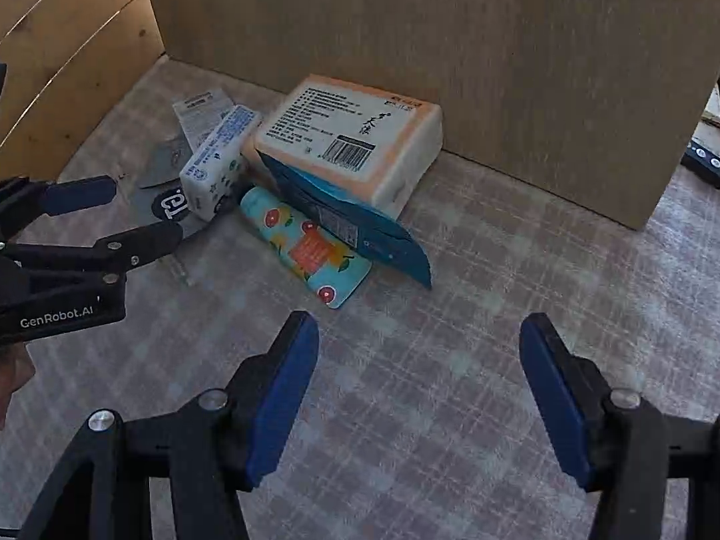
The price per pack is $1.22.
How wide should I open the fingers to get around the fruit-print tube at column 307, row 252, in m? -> 0.032 meters
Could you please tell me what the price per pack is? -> The price per pack is $1.22.
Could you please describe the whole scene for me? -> Black gripper jaws with blue pads reach over a surface with a grey plaid pattern. Several packaged items are gathered near a brown wooden panel, and another gripper marked GenRobot.AI comes in from the left.
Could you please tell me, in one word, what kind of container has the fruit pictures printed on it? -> Tube
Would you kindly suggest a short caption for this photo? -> Gripper facing a cluttered corner
